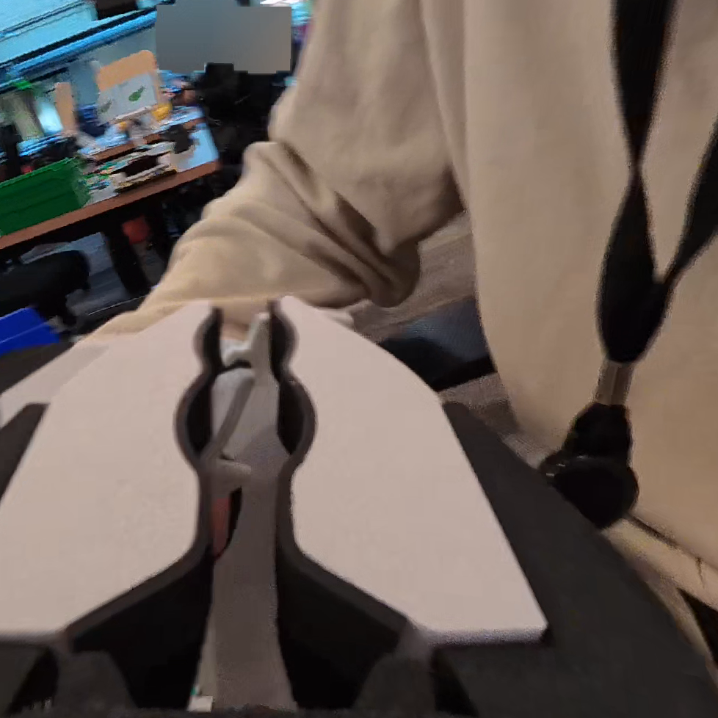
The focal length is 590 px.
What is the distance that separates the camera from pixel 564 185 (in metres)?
0.268

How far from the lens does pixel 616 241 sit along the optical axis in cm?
20.4

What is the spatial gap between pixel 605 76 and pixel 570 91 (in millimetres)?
16

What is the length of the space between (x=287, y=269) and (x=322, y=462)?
297 millimetres

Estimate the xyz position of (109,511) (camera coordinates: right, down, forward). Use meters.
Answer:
(-0.033, 0.019, 0.071)

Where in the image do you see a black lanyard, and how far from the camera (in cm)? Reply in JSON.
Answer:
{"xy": [646, 27], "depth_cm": 19.8}

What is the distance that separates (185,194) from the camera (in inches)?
70.93

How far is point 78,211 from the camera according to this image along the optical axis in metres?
1.555

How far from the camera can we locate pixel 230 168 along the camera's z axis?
2650 mm

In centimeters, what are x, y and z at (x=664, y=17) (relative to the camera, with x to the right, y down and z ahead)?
(8.7, -10.2, 19.6)

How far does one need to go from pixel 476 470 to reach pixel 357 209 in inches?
12.09

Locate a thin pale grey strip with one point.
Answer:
(257, 347)

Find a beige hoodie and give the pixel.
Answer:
(606,106)

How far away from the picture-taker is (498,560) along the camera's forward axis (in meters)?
0.074

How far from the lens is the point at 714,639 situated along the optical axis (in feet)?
0.943

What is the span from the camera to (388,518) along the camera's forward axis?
0.077 m
